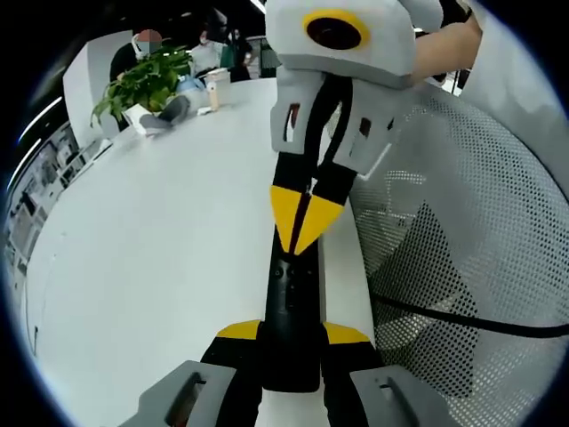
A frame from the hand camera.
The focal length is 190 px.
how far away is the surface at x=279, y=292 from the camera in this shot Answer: 12.5 centimeters
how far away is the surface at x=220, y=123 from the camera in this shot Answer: 38.1 centimeters
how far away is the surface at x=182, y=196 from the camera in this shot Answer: 21.1 centimeters
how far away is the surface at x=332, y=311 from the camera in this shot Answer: 12.9 centimeters
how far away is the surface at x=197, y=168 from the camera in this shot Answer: 25.0 centimeters
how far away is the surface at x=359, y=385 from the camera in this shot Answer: 4.6 centimeters
